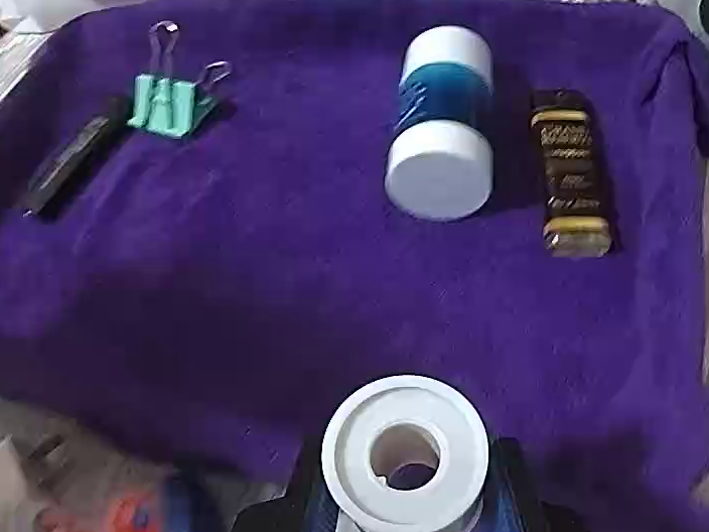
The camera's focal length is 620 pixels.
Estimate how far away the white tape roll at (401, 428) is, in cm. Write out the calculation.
Physical size: about 2.7 cm
Edge pixels: (322, 466), (486, 466)
Apparent size = 486 - 322 = 164 px
Depth = focal length * physical size / apparent size = 620 * 2.7 / 164 = 10.2 cm
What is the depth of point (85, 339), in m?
0.219
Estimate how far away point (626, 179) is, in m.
0.219
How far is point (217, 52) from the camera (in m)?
0.293
